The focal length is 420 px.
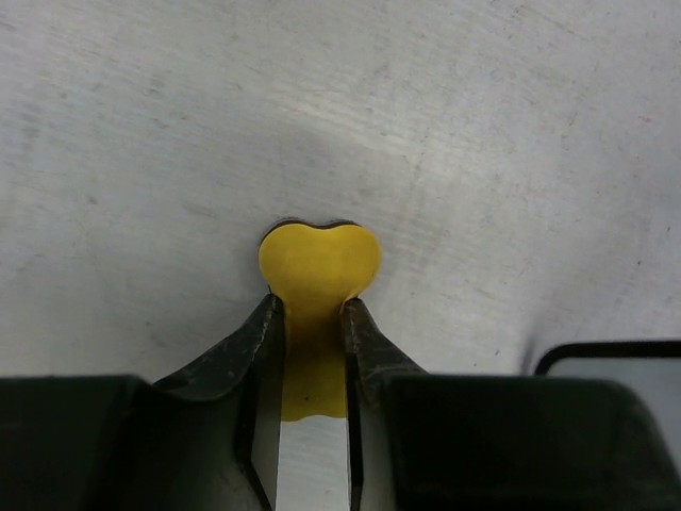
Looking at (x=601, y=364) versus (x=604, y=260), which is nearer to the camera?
(x=601, y=364)

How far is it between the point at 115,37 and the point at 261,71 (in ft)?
0.16

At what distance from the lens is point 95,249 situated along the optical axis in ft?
0.49

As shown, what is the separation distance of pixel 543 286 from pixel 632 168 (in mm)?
57

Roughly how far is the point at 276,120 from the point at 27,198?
90 mm

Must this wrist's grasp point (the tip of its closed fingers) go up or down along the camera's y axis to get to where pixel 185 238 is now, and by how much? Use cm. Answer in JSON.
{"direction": "up", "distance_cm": 2.4}

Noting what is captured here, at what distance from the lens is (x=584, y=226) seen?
0.17 m

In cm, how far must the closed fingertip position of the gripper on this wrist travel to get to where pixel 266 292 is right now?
2.3

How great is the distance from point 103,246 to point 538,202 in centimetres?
16.4

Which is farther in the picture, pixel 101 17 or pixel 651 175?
pixel 651 175

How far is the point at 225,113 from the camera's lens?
14.3cm

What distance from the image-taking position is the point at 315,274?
0.13m

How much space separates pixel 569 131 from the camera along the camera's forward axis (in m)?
0.16

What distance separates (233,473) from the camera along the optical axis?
0.07 metres

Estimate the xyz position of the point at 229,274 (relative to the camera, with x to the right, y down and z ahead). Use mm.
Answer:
(-39, 5, 156)

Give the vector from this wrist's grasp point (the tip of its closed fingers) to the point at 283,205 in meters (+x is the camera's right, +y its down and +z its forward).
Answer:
(-0.012, -0.036, 0.003)

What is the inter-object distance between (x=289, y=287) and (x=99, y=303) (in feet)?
0.25

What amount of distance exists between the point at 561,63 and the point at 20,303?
216mm

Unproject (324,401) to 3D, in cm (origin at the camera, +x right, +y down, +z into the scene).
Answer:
(-0.3, 5.0, 14.6)

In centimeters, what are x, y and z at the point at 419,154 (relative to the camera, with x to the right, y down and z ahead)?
(3.2, -3.8, 15.3)

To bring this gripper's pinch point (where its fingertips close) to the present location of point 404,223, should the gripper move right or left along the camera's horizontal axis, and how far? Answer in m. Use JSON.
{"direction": "right", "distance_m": 0.033}

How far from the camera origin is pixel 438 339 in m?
0.17

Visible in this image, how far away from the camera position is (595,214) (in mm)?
165

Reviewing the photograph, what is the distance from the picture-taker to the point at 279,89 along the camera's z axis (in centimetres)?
14.3
